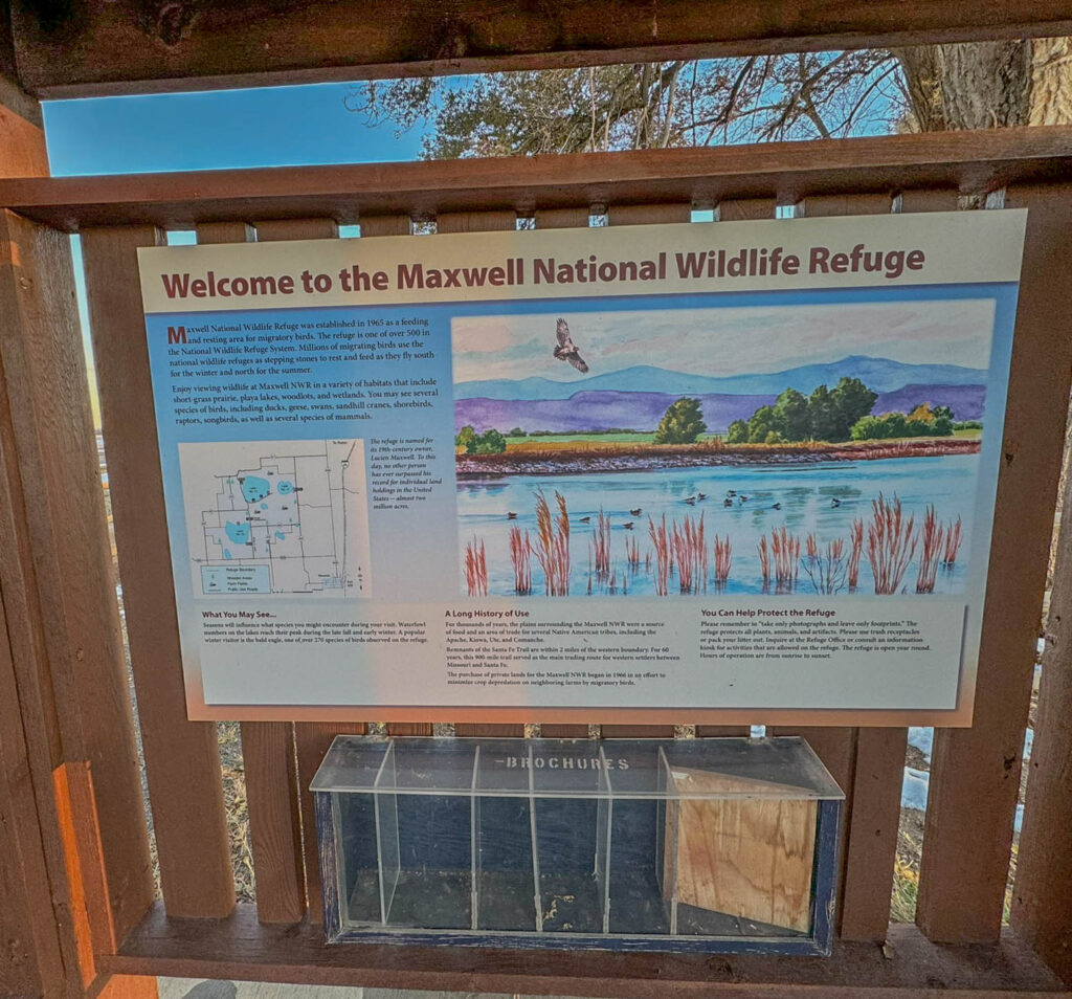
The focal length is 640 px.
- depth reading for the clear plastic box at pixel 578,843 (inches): 30
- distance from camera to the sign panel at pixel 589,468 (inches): 27
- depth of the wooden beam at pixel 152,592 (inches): 28
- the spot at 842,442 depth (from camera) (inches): 26
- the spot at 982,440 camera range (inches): 26
